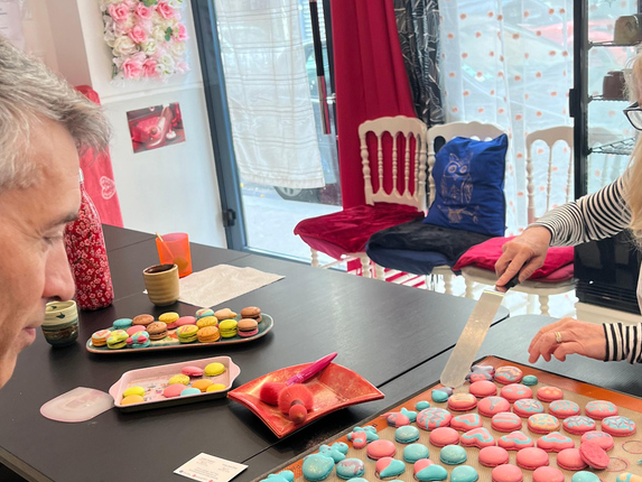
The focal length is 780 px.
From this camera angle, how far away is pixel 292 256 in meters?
5.15

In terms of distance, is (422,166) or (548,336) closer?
(548,336)

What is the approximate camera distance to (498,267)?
5.96 ft

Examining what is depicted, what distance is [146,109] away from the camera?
4.75m

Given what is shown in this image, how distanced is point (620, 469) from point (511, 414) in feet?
0.69

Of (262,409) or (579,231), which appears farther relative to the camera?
(579,231)

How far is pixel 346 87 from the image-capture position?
161 inches

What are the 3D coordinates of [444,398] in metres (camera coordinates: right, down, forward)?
(0.22, 0.28, 1.37)

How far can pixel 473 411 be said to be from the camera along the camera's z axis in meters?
1.33

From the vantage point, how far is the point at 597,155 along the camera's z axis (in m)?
3.02

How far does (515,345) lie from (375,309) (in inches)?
15.9

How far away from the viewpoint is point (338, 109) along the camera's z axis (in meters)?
4.14

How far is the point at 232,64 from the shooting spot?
4.91 metres

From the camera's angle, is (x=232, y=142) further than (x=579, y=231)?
Yes

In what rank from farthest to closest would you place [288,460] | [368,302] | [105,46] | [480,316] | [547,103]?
[105,46]
[547,103]
[368,302]
[480,316]
[288,460]

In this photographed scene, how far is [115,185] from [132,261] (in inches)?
90.1

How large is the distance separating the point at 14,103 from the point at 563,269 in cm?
259

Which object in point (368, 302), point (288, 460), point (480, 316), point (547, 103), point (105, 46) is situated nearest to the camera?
point (288, 460)

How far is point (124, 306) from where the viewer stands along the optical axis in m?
2.06

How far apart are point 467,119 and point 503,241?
839mm

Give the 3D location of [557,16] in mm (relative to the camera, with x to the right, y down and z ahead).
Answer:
(1011, -960, 3297)

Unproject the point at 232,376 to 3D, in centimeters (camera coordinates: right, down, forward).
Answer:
(-17, 27, 155)

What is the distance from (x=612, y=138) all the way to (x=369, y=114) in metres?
1.45
